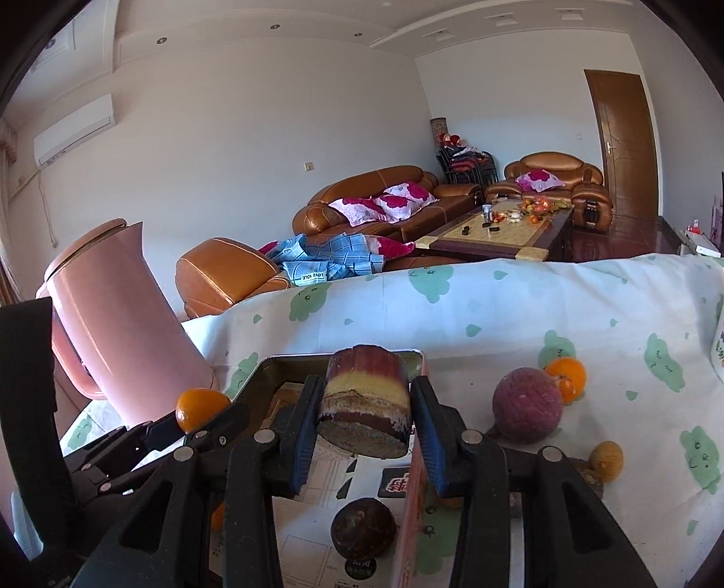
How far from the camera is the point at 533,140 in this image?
2791 millimetres

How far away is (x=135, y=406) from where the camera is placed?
0.665 feet

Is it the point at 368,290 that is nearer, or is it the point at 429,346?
the point at 429,346

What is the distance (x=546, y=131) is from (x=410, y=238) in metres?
2.819

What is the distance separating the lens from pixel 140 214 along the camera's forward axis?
61.53 inches

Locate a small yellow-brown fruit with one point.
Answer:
[607, 459]

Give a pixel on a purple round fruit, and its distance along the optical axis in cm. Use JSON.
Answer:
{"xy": [527, 410], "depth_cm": 13.6}

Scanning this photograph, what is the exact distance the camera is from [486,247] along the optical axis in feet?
4.189

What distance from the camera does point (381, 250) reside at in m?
1.495

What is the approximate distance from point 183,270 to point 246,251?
45.2cm

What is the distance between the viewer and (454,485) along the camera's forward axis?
2.43 inches

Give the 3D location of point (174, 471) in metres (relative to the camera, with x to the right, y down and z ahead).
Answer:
(-0.053, 0.045, 0.054)

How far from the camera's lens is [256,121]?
6.665 ft

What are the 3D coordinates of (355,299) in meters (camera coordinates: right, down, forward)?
(-0.010, -0.013, 0.284)

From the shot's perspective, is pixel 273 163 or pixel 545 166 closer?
pixel 273 163

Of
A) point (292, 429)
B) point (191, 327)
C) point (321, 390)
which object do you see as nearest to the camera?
point (292, 429)

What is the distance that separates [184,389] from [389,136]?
148.41 inches

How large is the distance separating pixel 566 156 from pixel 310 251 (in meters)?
3.451

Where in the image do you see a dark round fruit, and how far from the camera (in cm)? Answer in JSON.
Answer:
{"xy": [362, 527], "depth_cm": 11.4}

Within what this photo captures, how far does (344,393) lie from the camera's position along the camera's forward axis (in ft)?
0.317
